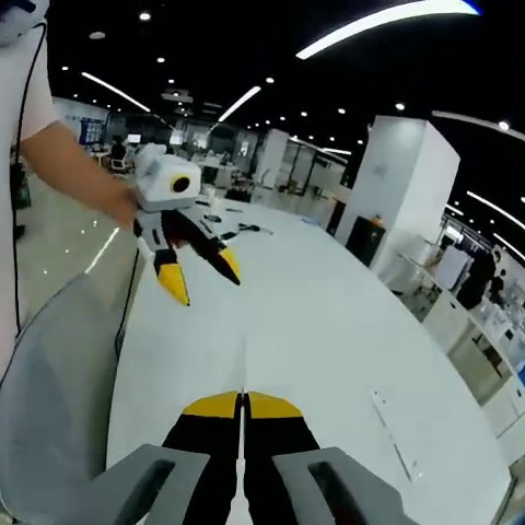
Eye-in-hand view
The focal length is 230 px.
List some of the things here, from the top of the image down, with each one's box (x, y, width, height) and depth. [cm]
1. white pillar: [335, 116, 124, 161], 207.0 cm
2. white pillar: [254, 129, 35, 59], 577.8 cm
3. black speaker: [346, 217, 39, 49], 253.0 cm

